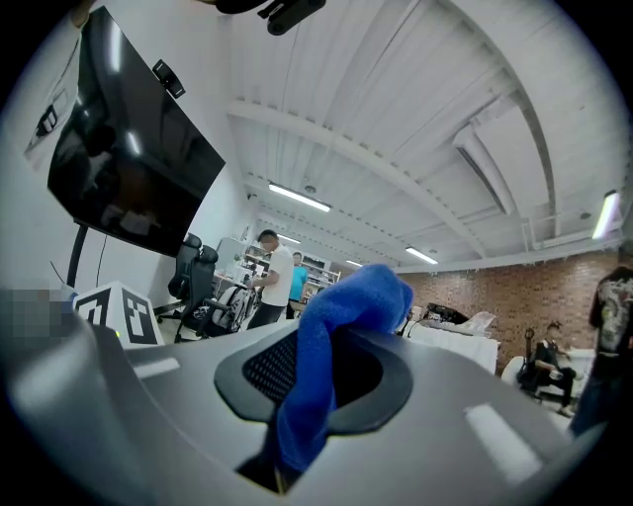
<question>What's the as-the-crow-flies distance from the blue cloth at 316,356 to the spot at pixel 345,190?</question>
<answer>2.93 meters</answer>
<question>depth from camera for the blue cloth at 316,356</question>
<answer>0.08 meters</answer>
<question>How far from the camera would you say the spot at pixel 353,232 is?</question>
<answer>4.27 meters</answer>
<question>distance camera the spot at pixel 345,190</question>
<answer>2.71 meters</answer>
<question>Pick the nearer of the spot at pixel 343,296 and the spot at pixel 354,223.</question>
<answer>The spot at pixel 343,296</answer>
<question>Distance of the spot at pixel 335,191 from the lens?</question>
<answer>2.82 meters</answer>
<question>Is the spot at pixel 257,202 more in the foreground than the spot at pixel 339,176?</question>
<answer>No</answer>
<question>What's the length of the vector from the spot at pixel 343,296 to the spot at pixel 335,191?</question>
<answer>2.99 meters</answer>
